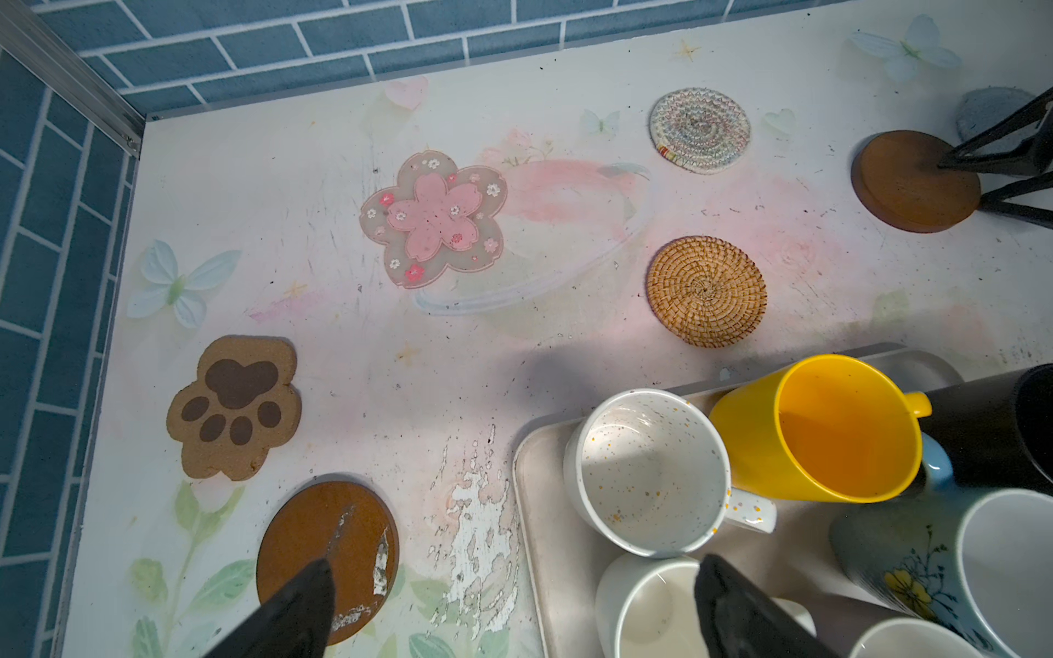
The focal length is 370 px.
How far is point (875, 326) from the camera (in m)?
0.334
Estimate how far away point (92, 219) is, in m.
0.414
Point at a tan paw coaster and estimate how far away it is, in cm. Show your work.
Pixel: (236, 412)
Opposite edges: (230, 478), (237, 335)
Apparent size = √((237 - 230)² + (478 - 335)²) = 143 px
Real size ≈ 12.1 cm
Distance from the camera = focal length × real size / apparent size = 370 × 12.1 / 143 = 31.3 cm
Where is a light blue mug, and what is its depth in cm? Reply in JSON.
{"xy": [949, 551], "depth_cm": 19.0}
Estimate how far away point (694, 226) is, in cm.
36.9
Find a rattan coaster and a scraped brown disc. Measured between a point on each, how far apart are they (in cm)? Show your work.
Rattan coaster: at (707, 295), depth ≈ 34.4 cm
Scraped brown disc: at (334, 522), depth ≈ 29.3 cm
Offset in the image plane ≈ 36.7 cm
Depth offset = 34.4 - 29.3 = 5.1 cm
Distance = √(offset in the image plane² + depth offset²) = √(36.7² + 5.1²) = 37.1 cm
